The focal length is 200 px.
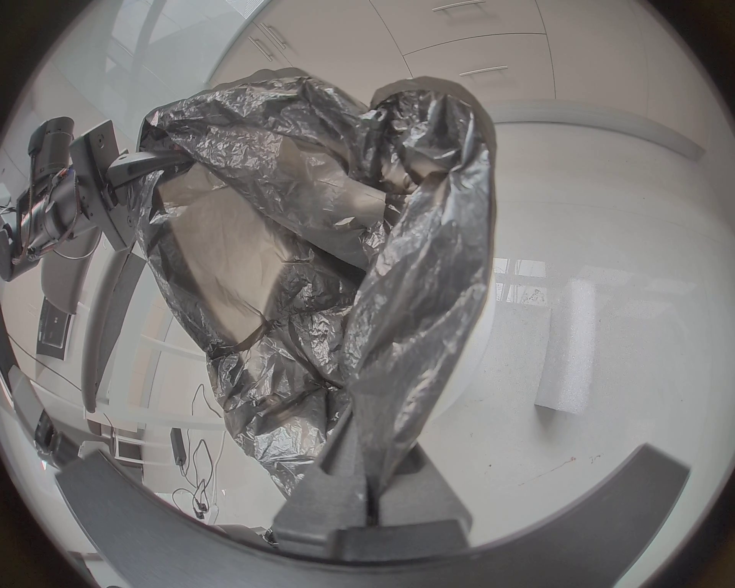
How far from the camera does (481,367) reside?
0.939ft

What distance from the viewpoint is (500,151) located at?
0.45m
